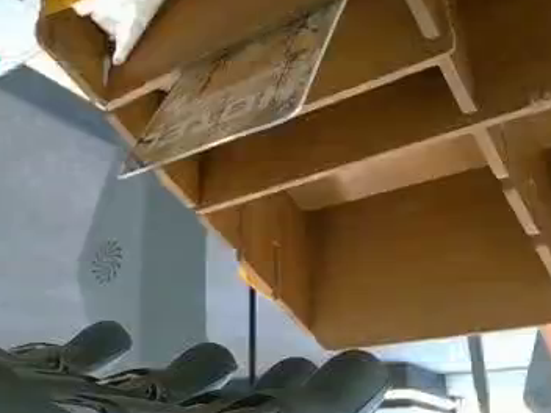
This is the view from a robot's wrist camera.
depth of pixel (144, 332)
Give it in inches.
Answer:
50.0 inches
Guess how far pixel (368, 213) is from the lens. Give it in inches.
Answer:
11.1 inches
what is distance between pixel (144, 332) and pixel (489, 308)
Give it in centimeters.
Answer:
109.6 centimeters
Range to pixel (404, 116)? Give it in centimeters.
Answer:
20.0 centimeters
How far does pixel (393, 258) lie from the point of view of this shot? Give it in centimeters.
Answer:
26.9 centimeters
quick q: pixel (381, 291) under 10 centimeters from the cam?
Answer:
no
